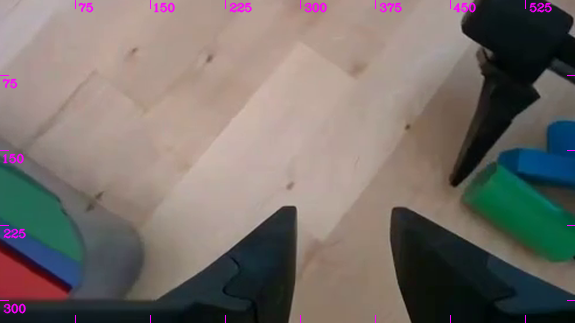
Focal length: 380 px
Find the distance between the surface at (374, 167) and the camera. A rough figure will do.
Looks like 237 millimetres.
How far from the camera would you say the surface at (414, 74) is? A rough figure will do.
Around 250 millimetres.
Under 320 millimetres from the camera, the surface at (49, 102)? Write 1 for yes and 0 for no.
1
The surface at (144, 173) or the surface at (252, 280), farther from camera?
The surface at (144, 173) is more distant.
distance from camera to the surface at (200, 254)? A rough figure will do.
It's 229 millimetres away.
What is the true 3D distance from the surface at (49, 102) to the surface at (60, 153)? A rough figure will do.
About 36 millimetres apart.
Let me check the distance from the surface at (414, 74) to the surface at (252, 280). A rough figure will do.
About 221 millimetres, straight-line.
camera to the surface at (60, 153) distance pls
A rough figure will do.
Roughly 245 millimetres.
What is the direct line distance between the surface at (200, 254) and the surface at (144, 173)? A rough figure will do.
Looks like 62 millimetres.
